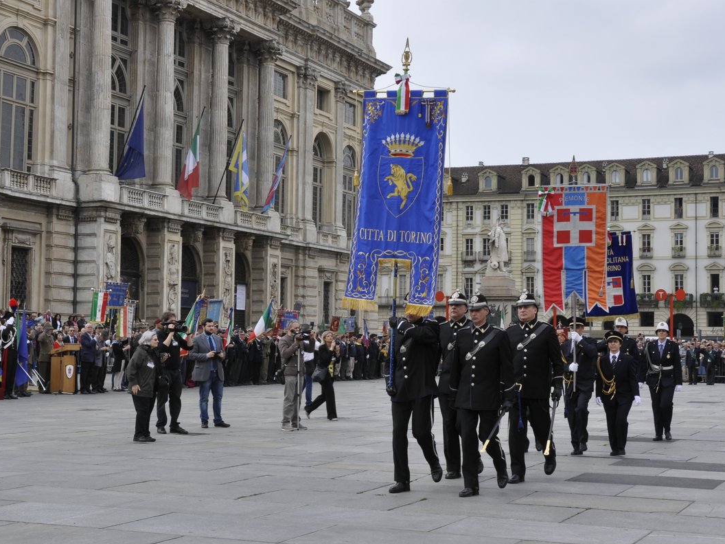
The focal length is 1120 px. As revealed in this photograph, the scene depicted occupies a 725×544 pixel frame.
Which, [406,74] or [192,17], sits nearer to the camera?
[406,74]

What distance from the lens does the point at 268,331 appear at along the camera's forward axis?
39950 millimetres

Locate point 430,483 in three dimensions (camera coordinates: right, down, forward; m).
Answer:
(0.75, 2.33, 12.44)

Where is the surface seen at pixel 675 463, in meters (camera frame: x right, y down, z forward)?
(4.13, 2.53, 14.98)

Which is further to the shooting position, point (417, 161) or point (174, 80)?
point (174, 80)

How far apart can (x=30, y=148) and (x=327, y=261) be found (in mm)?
22892

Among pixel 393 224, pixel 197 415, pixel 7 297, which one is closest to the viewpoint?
pixel 393 224

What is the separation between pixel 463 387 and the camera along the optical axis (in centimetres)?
1163

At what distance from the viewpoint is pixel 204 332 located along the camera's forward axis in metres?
19.7

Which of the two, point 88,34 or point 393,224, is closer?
point 393,224

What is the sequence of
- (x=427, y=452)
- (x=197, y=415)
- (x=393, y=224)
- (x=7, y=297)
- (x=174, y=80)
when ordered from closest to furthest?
1. (x=427, y=452)
2. (x=393, y=224)
3. (x=197, y=415)
4. (x=7, y=297)
5. (x=174, y=80)

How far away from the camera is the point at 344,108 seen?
62.1 metres

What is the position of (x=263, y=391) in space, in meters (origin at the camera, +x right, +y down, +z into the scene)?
(-3.01, 3.66, 34.17)

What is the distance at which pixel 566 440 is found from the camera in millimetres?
18786

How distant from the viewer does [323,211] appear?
61.4 m

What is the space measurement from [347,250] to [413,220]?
43.3 meters

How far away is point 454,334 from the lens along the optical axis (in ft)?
40.0

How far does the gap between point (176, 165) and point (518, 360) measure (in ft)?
122

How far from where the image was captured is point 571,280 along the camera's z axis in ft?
88.9

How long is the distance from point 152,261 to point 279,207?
12961mm

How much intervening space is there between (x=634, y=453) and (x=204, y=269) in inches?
1317

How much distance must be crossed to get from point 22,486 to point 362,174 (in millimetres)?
9471

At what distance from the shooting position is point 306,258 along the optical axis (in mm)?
57402
